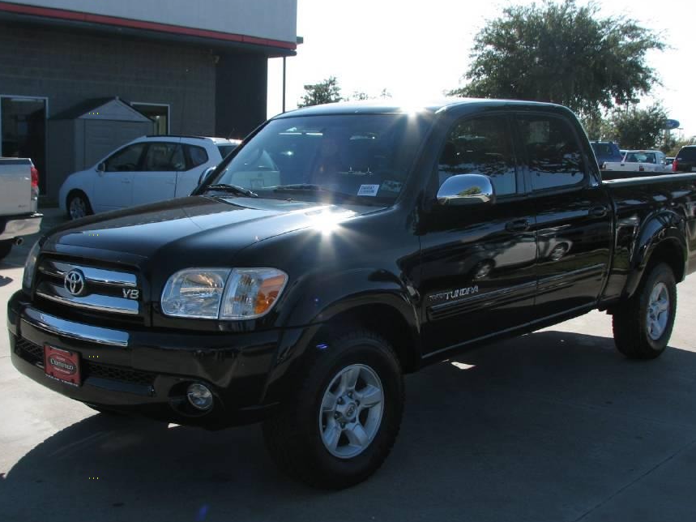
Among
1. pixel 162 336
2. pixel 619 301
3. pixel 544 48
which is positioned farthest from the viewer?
pixel 544 48

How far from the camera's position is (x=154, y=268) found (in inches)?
150

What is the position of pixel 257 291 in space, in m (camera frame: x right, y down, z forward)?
(-0.40, 0.13, 3.74)

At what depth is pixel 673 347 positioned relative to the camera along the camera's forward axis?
7379 mm

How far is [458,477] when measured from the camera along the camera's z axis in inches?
171

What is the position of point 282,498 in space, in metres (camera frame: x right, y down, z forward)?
(-0.31, 1.13, 4.05)

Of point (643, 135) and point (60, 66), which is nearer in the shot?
point (60, 66)

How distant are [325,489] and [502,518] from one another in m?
0.84

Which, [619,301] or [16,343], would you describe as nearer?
[16,343]

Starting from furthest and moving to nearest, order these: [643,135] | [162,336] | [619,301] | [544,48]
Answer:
[643,135], [544,48], [619,301], [162,336]

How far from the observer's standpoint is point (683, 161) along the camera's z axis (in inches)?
1282

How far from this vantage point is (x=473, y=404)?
5.60m

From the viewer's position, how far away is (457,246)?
4.67 meters

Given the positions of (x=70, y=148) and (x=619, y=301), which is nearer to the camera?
(x=619, y=301)

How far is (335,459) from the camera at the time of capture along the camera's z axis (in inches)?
159

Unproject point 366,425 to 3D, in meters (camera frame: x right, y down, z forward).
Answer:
(0.09, 0.82, 4.23)

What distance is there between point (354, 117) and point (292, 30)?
16.9 m

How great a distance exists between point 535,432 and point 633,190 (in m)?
2.20

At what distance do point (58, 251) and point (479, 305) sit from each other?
2.30 m

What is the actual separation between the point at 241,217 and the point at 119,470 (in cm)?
143

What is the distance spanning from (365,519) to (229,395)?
851 mm

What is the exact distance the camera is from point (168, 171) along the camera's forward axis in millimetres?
14027

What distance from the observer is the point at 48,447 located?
181 inches
